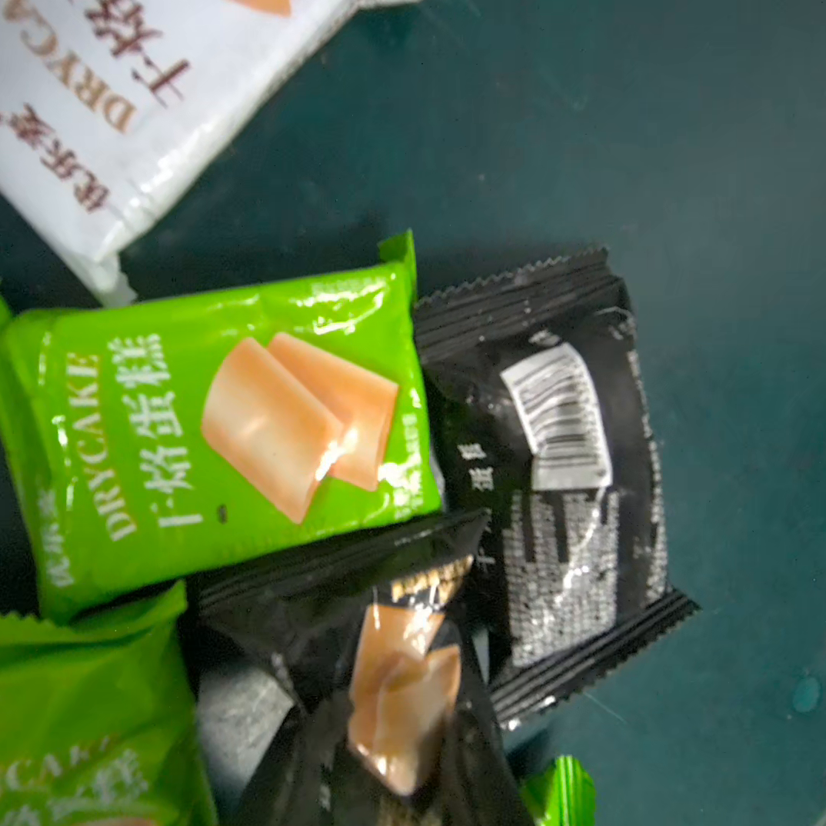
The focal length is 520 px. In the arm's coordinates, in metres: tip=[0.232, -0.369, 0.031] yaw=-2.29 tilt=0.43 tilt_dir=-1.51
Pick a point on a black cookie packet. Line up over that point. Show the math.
Black cookie packet: pixel (405, 686)
Where the gripper would land: (387, 741)
Error right in the image ≈ 0.001 m
Error up in the image ≈ 0.016 m
Image right, in the arm's axes = (cos(yaw), sin(yaw)) = (cos(-2.29), sin(-2.29)) = (-0.659, -0.752)
Image up, in the arm's axes = (-sin(yaw), cos(yaw)) = (0.752, -0.659)
Move = error right × image right + error up × image up = 0.001 × (-0.659, -0.752) + 0.016 × (0.752, -0.659) = (0.011, -0.011) m
New position = tip + move = (0.232, -0.369) + (0.011, -0.011) = (0.243, -0.380) m
Length of the move = √(0.011² + (-0.011)²) = 0.016 m
Lined up already (within 0.02 m)? 0.016 < 0.02, so yes
